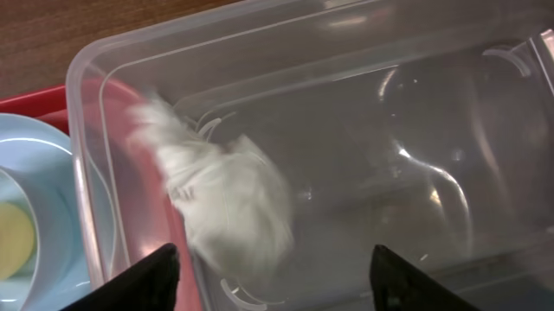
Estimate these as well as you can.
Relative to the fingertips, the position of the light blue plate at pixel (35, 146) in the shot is higher.
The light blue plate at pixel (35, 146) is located 22 cm from the end effector's fingertips.
